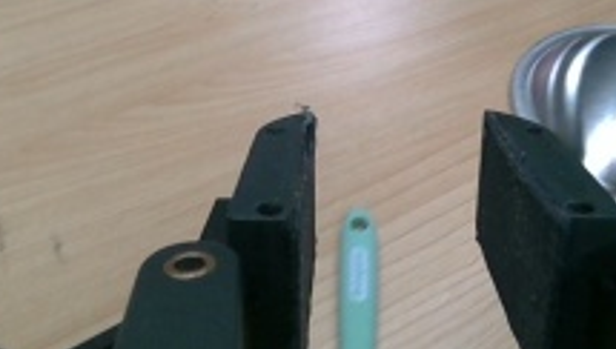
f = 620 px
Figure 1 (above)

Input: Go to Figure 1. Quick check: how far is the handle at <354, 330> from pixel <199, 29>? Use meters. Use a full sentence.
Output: In the real scene, the handle at <354, 330> and pixel <199, 29> are separated by 0.207 meters, point to point.
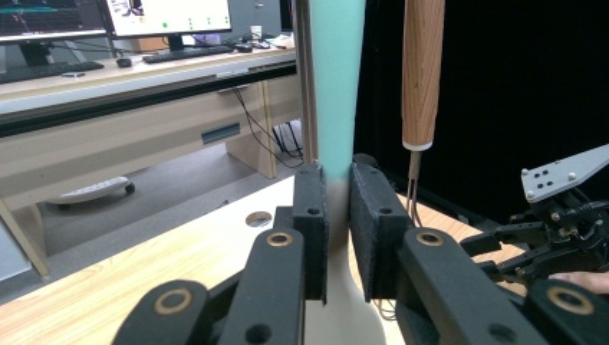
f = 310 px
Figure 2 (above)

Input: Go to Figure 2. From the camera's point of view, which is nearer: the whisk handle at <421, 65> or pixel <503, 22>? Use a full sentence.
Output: Comparing how far the whisk handle at <421, 65> and pixel <503, 22> are from the camera, the nearer is the whisk handle at <421, 65>.
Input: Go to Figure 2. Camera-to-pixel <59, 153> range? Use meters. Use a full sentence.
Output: From the lens, pixel <59, 153> is about 1.206 meters away.
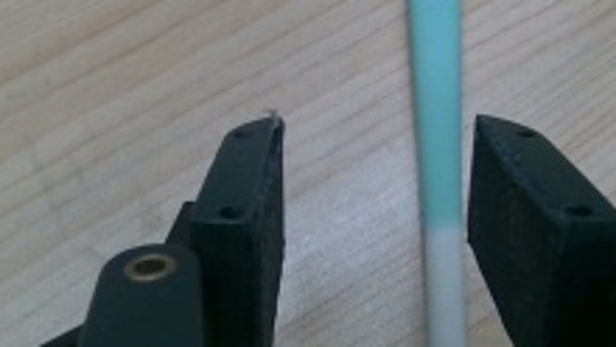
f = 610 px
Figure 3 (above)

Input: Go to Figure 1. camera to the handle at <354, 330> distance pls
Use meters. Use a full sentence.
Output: From the lens, the handle at <354, 330> is about 0.236 meters away.
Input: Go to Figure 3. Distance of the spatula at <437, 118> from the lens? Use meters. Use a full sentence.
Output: The depth of the spatula at <437, 118> is 0.157 meters.
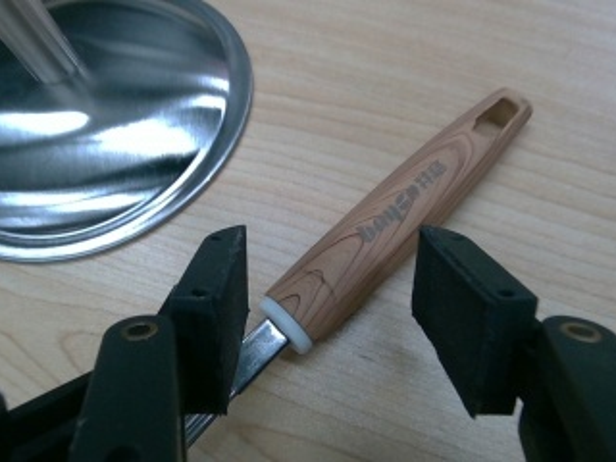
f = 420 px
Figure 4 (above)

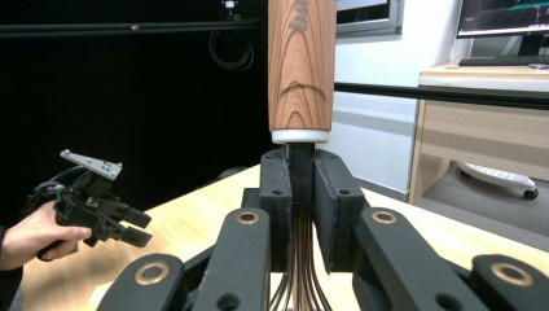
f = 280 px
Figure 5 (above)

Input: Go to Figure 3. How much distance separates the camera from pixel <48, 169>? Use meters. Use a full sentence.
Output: The camera's distance to pixel <48, 169> comes out to 0.164 meters.
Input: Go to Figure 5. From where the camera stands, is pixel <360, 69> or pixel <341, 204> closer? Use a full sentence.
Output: Looking at pixel <360, 69> and pixel <341, 204>, what sits nearer the lens is pixel <341, 204>.
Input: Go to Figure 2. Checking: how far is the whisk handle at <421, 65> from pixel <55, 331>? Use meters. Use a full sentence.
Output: The distance separating the whisk handle at <421, 65> and pixel <55, 331> is roughly 0.517 meters.
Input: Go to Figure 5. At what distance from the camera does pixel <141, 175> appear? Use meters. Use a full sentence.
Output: Pixel <141, 175> appears at a camera distance of 1.500 meters.
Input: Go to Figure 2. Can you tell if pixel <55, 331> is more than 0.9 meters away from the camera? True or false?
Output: False
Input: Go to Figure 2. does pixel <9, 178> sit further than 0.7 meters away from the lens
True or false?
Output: True
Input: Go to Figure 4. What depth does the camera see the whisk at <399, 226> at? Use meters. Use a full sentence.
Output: From the lens, the whisk at <399, 226> is about 0.131 meters away.
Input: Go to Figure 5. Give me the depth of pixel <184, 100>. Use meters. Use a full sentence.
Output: Looking through the camera, pixel <184, 100> is about 1.548 meters away.
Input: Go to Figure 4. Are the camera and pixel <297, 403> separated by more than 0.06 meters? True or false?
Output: True
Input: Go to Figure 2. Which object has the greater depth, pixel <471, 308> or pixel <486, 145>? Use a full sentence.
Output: In terms of distance to the camera, between pixel <471, 308> and pixel <486, 145> the larger belongs to pixel <486, 145>.
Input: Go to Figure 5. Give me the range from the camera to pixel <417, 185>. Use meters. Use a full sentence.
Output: Pixel <417, 185> has a depth from the camera of 1.568 meters.
